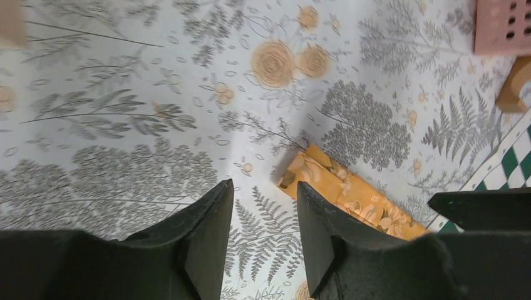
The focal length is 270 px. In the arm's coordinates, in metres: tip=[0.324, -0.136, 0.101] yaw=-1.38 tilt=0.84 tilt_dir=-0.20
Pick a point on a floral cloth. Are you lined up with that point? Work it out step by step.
Floral cloth: at (319, 165)
Where the gripper would land if lowered vertically: (223, 164)
Offset right in the picture ~ 0.073 m
Offset up in the picture ~ 0.000 m
Picture right, in the arm's axes = (cos(yaw), sin(yaw)) = (cos(-1.38), sin(-1.38)) = (0.190, -0.982)
Picture up, in the arm's axes = (-sin(yaw), cos(yaw)) = (0.982, 0.190)
Move = offset right * picture right + offset up * picture up = 0.073 * (0.190, -0.982) + 0.000 * (0.982, 0.190) = (0.014, -0.072) m
Goal = tip + move = (0.324, -0.136) + (0.014, -0.072) = (0.338, -0.208) m
Length of the move = sqrt(0.014**2 + (-0.072)**2) = 0.073 m
Lined up (within 0.02 m)? 0.073 >= 0.02, so no
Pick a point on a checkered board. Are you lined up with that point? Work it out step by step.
Checkered board: at (502, 174)
Where the gripper would land if lowered vertically: (223, 164)
Offset right in the picture ~ 0.404 m
Offset up in the picture ~ -0.038 m
Picture right, in the arm's axes = (cos(yaw), sin(yaw)) = (cos(-1.38), sin(-1.38)) = (0.190, -0.982)
Picture up, in the arm's axes = (-sin(yaw), cos(yaw)) = (0.982, 0.190)
Move = offset right * picture right + offset up * picture up = 0.404 * (0.190, -0.982) + (-0.038) * (0.982, 0.190) = (0.039, -0.404) m
Goal = tip + move = (0.324, -0.136) + (0.039, -0.404) = (0.363, -0.540) m
Length of the move = sqrt(0.039**2 + (-0.404)**2) = 0.406 m
Lined up (within 0.02 m)? 0.406 >= 0.02, so no
